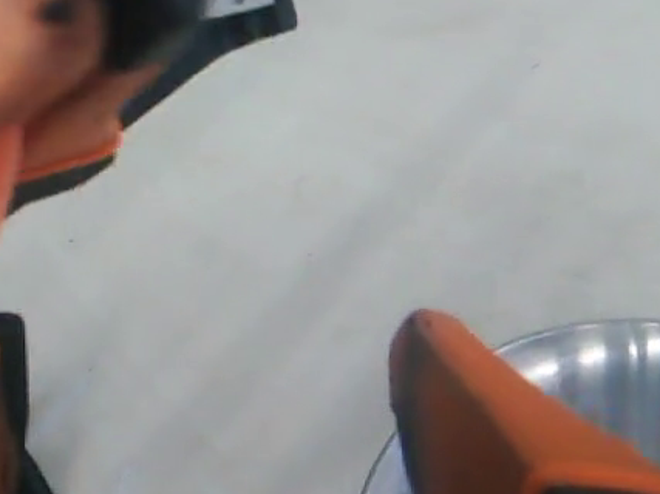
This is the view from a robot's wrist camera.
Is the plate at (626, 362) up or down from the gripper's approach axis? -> The gripper should go down.
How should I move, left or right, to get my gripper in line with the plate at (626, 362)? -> I'm going with right.
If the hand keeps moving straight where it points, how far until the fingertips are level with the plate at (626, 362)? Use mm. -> About 232 millimetres.
